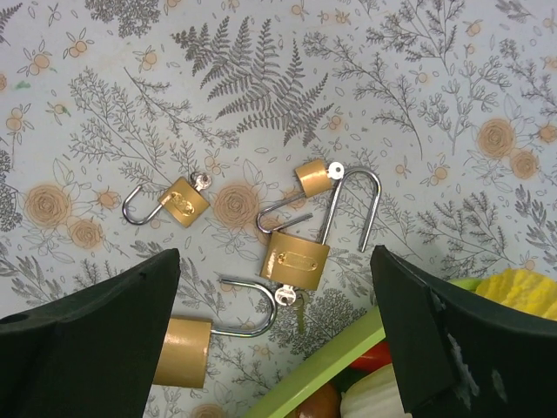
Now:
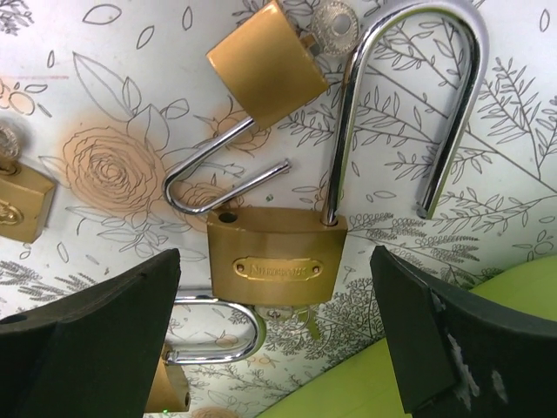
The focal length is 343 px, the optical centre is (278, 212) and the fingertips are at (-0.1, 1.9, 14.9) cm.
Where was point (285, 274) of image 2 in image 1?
[300, 265]
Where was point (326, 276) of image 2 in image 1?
[317, 272]
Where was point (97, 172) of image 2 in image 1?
[229, 204]
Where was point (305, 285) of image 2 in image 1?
[308, 274]
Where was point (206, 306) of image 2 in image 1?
[247, 292]
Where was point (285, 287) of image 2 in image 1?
[298, 273]
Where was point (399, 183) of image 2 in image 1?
[352, 235]
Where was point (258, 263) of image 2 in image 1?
[290, 256]
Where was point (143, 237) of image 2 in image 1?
[233, 241]
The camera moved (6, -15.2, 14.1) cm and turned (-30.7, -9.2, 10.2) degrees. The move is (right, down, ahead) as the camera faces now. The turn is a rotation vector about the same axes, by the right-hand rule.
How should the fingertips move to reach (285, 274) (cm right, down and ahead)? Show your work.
Match in image 1: (300, 265)
Lens distortion: small
With the camera's turn undone = (300, 265) rotated by (30.7, 9.2, -10.2) degrees = (353, 63)
Shift in y = 63 − 274 = -211 px
Pixels from centre = 63 − 212 = -149 px
Depth = (focal length × move down − pixels from centre × move ahead) ÷ shift = (343 × (-15.2) − (-149) × 14.1) ÷ (-211) = (-5213.6 − (-2100.9)) ÷ (-211) = -3112.7 ÷ (-211) = 14.8 cm
Right of the camera = (x − centre x) × depth ÷ focal length = (285 − 278) × 14.8 ÷ 343 = 0.3 cm
Down from the camera = (y − centre y) × depth ÷ focal length = (274 − 212) × 14.8 ÷ 343 = 2.7 cm
From the fingertips = (right, down, depth) − fingertips = (0.3, 2.7, 14.8) − (-0.1, 1.9, 14.9) = (0.4, 0.8, -0.1) cm
Between the fingers? yes
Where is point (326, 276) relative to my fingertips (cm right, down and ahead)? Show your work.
Match in image 1: (317, 272)
Lens distortion: small
With the camera's turn undone = (317, 272) rotated by (30.7, 9.2, -10.2) degrees = (373, 67)
Shift in y = 67 − 276 = -209 px
Pixels from centre = 67 − 212 = -145 px
Depth = (focal length × move down − pixels from centre × move ahead) ÷ shift = (343 × (-15.2) − (-145) × 14.1) ÷ (-209) = (-5213.6 − (-2044.5)) ÷ (-209) = -3169.1 ÷ (-209) = 15.2 cm
Right of the camera = (x − centre x) × depth ÷ focal length = (326 − 278) × 15.2 ÷ 343 = 2.1 cm
Down from the camera = (y − centre y) × depth ÷ focal length = (276 − 212) × 15.2 ÷ 343 = 2.8 cm
From the fingertips = (right, down, depth) − fingertips = (2.1, 2.8, 15.2) − (-0.1, 1.9, 14.9) = (2.2, 0.9, 0.3) cm
Between the fingers? maybe
